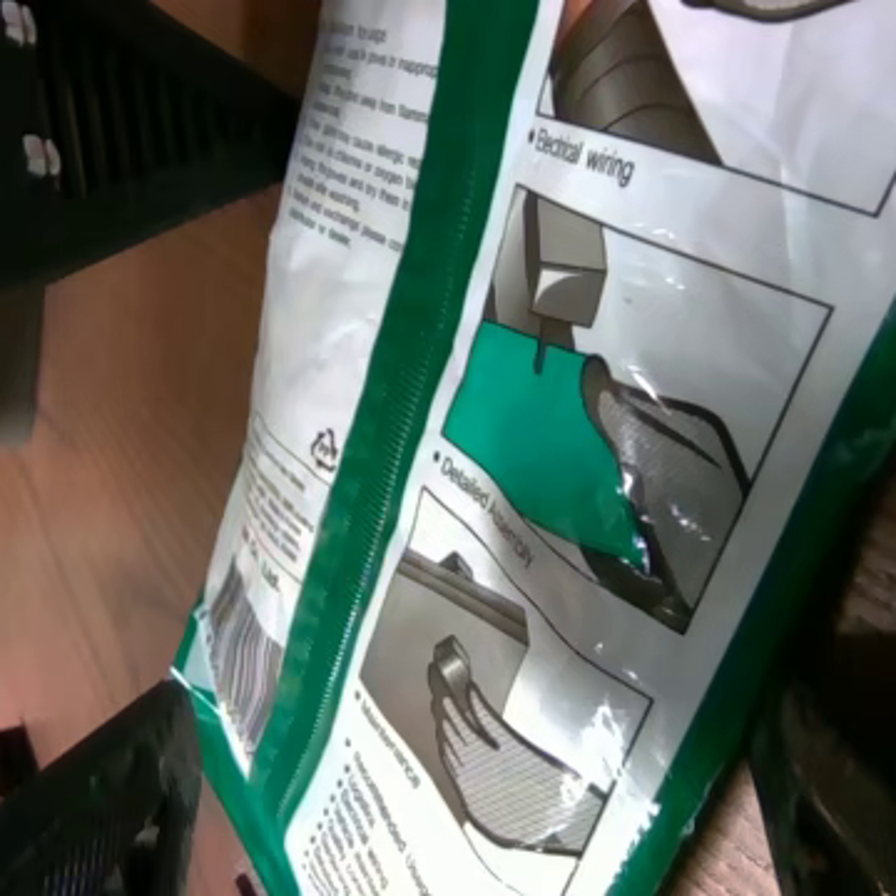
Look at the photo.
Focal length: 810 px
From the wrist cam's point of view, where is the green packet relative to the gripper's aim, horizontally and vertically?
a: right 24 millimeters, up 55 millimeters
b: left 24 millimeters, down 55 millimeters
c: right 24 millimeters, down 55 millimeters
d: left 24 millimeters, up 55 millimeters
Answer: a
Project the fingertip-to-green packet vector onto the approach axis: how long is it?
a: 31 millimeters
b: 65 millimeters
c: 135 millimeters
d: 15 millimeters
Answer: a
